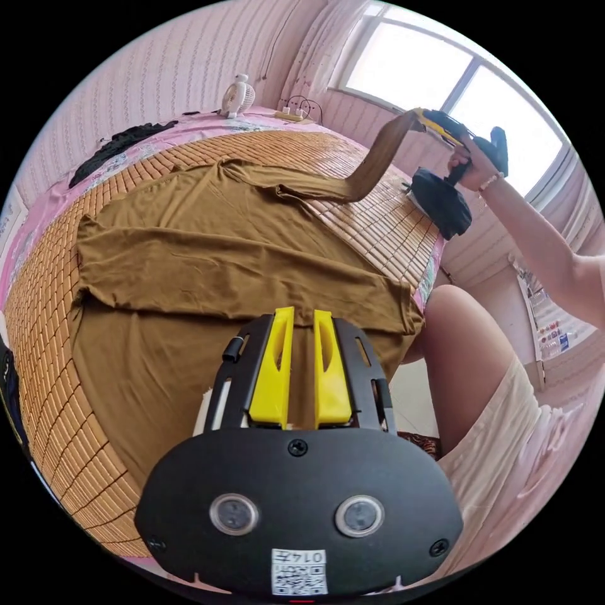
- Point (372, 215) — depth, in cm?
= 43.6
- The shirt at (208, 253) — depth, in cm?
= 25.4
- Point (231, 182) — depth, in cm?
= 35.4
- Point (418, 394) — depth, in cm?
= 92.1
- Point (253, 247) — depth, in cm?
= 27.3
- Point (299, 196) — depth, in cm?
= 37.0
